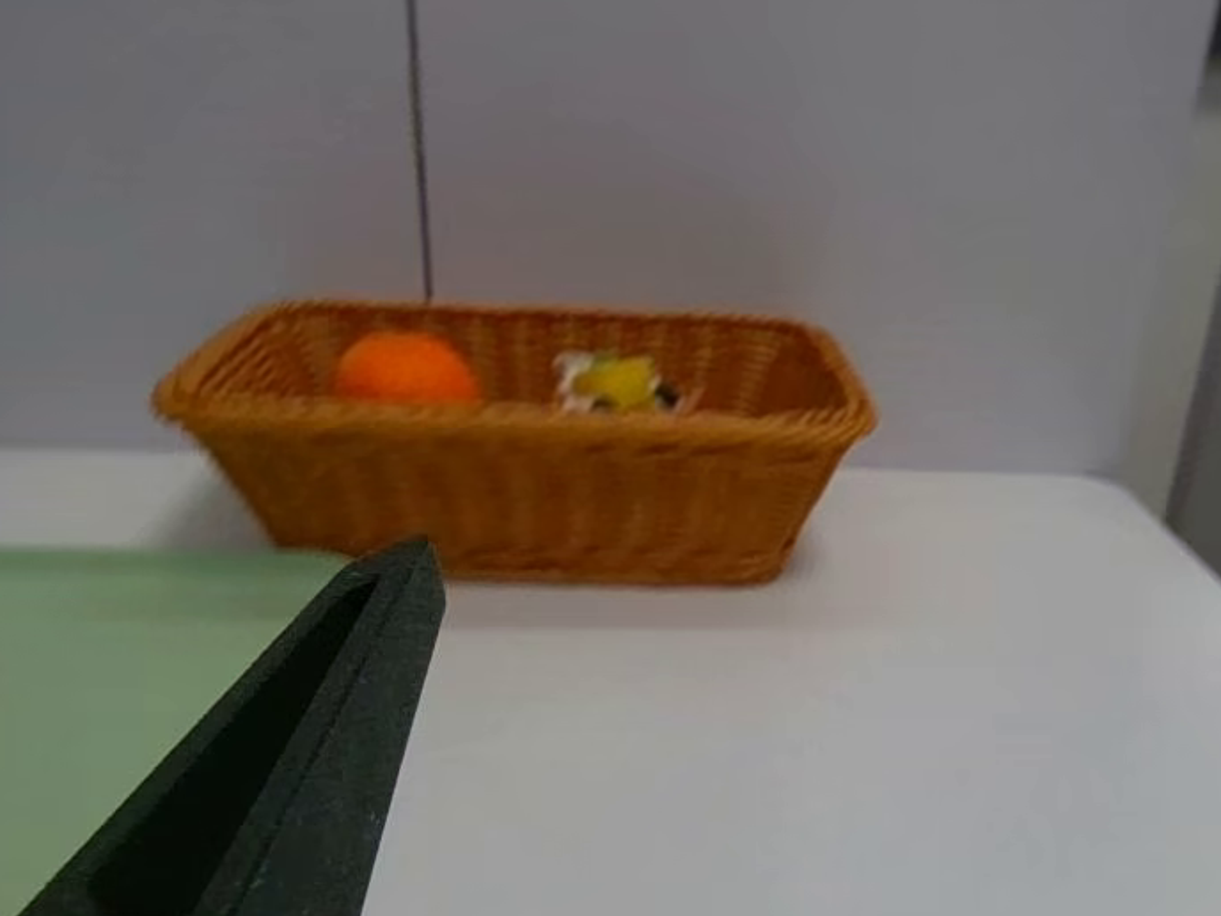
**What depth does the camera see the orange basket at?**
47.9 centimetres

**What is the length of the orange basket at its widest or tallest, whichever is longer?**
25.2 centimetres

